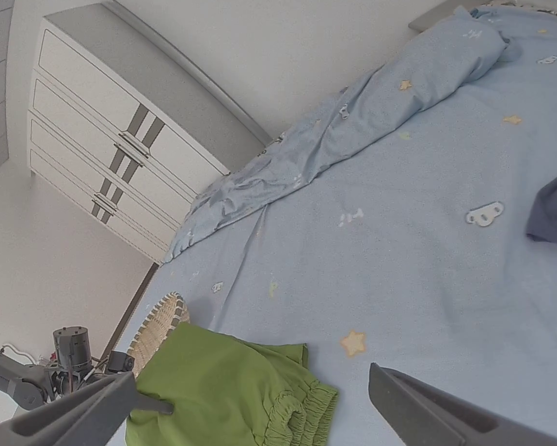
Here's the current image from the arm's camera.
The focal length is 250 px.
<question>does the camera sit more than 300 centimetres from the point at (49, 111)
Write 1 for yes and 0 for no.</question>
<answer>0</answer>
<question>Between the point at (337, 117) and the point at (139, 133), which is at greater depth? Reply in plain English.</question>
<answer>The point at (139, 133) is the more distant one.</answer>
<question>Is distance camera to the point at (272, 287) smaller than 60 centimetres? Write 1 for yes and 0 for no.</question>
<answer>1</answer>
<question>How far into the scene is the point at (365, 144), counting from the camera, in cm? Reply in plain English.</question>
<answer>About 59.5 centimetres from the camera.</answer>
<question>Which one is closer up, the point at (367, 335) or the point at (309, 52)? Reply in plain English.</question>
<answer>The point at (367, 335), by the look of it.</answer>
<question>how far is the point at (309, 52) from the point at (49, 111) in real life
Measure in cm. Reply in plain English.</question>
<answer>Roughly 177.3 centimetres.</answer>
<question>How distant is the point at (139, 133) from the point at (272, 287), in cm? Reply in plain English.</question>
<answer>My estimate is 136.4 centimetres.</answer>
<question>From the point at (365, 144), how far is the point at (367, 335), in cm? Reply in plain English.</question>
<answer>It's about 45.9 centimetres.</answer>
